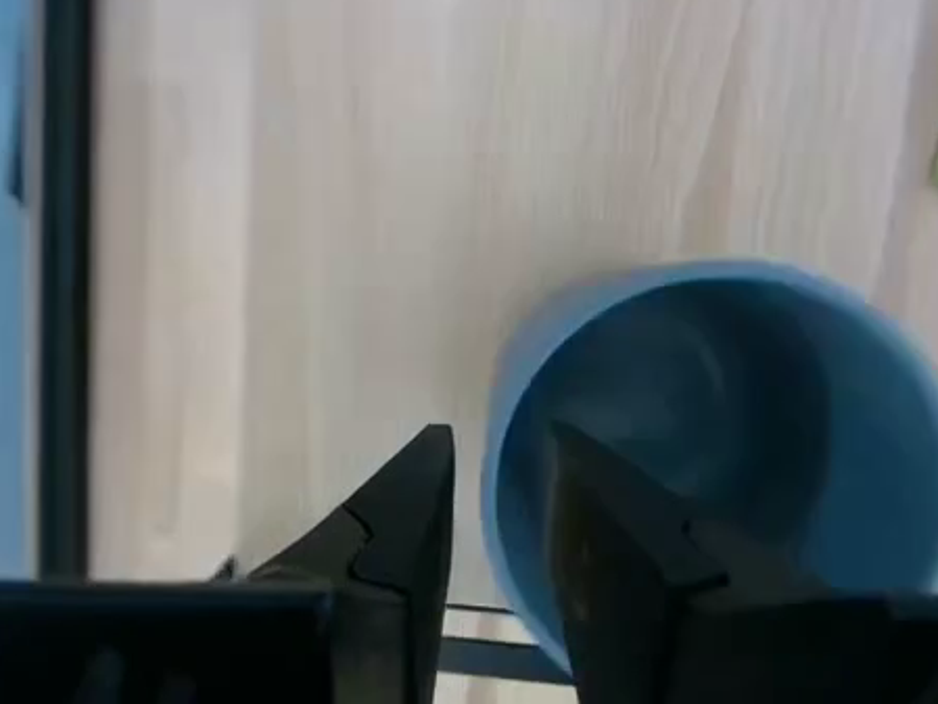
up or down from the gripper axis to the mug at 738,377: down
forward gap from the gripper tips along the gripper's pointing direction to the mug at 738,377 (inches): 3.2
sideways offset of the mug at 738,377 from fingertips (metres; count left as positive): -0.076
